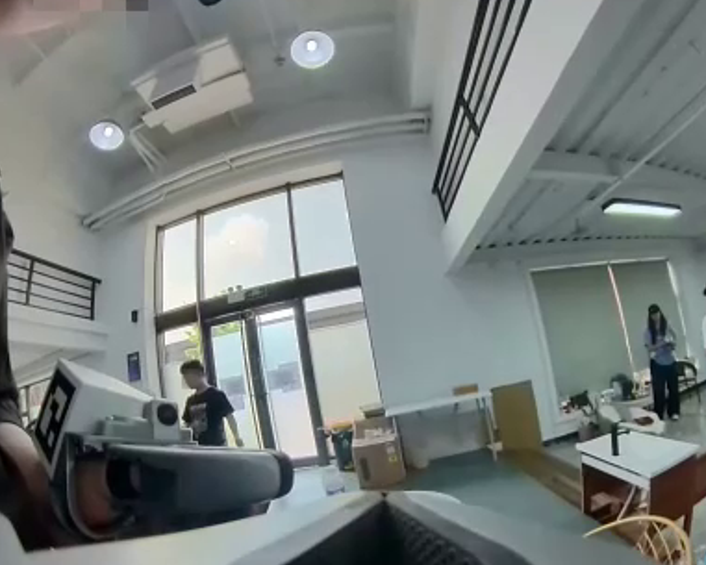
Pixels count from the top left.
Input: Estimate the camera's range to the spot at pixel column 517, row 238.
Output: 350.7 cm.
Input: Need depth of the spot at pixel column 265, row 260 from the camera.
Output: 436.9 cm.
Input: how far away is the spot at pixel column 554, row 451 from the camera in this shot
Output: 246.9 cm.
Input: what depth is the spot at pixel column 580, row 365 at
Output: 322.3 cm.
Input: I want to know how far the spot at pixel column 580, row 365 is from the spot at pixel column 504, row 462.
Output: 217.1 cm.
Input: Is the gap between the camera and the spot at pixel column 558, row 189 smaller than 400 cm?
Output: Yep.
